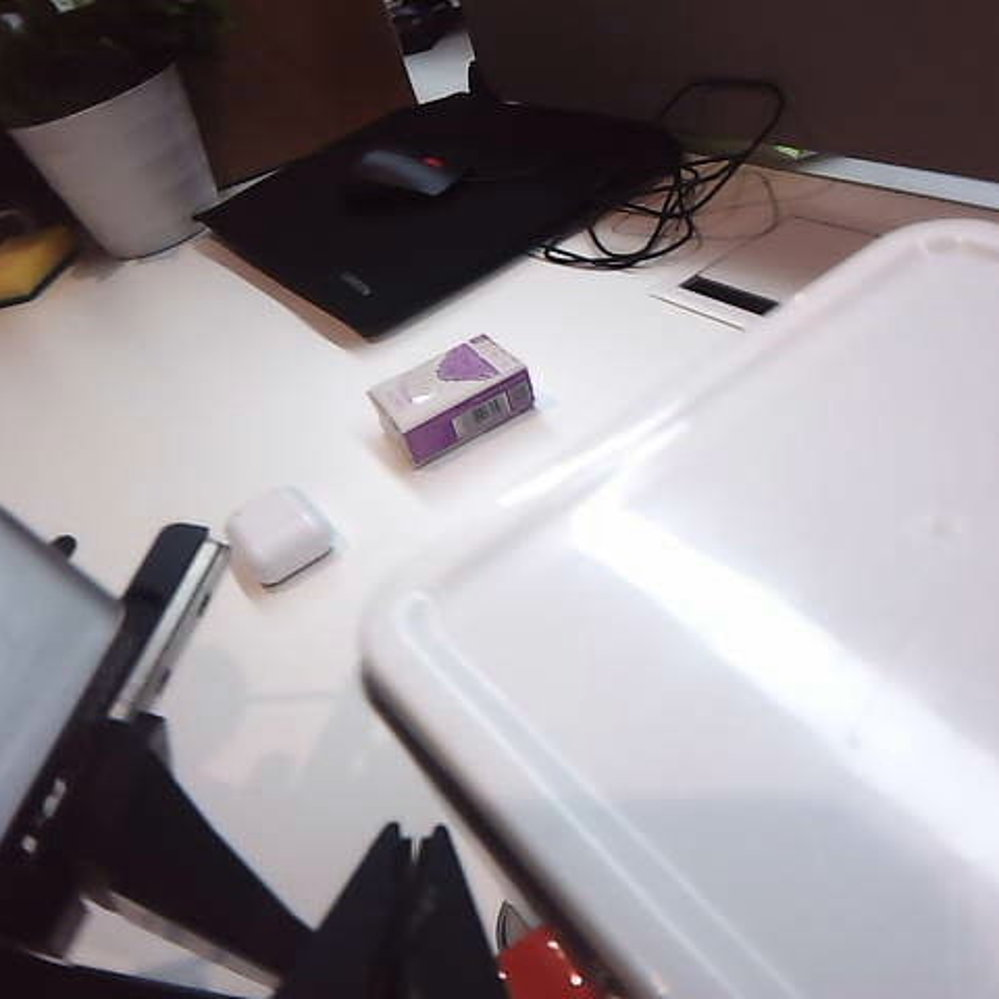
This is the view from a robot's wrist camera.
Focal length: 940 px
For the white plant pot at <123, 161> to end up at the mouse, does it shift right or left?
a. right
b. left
a
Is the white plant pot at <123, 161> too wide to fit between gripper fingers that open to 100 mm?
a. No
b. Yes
b
